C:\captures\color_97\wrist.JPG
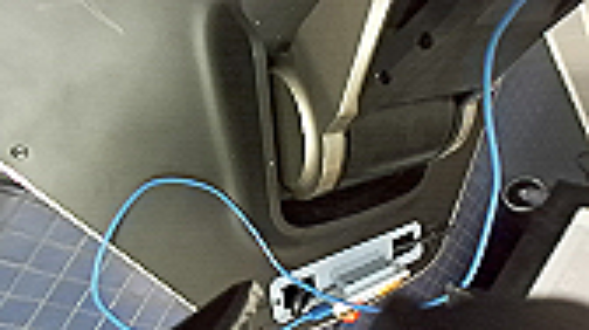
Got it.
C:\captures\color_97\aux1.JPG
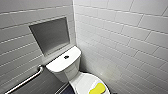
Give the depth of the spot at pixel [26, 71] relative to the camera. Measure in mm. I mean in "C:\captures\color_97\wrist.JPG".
215
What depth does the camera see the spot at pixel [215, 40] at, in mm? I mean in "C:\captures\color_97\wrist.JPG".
260
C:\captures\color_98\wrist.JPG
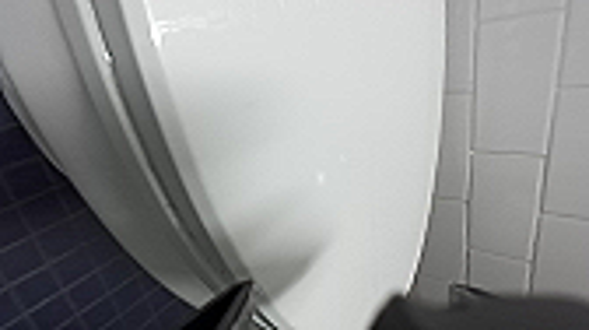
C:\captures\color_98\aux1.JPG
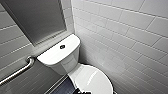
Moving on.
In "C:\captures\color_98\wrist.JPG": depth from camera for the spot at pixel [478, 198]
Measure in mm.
436
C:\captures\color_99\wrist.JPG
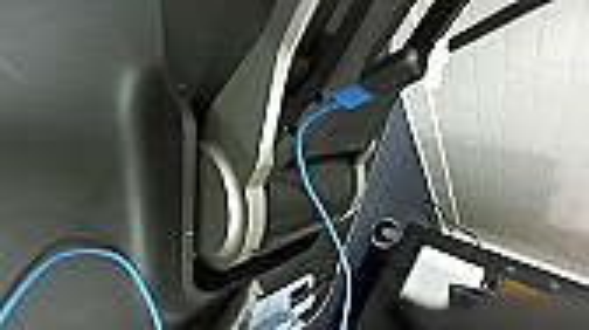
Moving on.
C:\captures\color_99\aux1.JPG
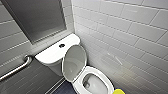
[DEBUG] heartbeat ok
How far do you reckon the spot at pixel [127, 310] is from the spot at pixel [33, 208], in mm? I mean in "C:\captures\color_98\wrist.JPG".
241
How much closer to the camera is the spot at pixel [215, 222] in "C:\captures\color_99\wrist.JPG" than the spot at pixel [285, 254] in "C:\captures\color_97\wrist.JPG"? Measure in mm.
70
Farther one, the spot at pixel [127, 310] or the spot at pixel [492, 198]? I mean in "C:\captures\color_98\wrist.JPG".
spot at pixel [127, 310]
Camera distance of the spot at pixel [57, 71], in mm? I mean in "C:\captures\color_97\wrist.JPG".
223
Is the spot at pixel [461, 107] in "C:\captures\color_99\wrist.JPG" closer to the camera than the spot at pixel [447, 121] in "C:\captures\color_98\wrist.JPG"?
No.
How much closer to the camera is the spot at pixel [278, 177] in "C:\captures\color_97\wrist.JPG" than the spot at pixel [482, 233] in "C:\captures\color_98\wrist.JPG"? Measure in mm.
168
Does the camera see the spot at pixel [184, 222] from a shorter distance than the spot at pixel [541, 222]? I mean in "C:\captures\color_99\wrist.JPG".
Yes.
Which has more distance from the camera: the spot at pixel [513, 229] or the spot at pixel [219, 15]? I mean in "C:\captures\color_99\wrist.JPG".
spot at pixel [513, 229]
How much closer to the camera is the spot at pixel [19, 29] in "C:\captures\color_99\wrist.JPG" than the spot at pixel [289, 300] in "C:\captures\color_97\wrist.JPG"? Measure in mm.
134
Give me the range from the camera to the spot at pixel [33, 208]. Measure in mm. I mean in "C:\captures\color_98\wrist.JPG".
446
